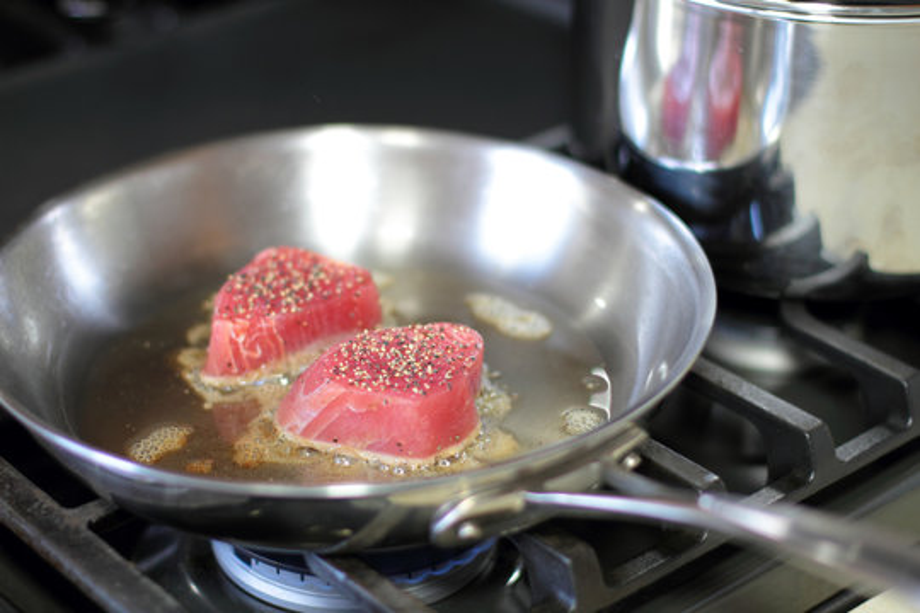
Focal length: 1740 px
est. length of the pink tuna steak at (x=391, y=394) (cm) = 8
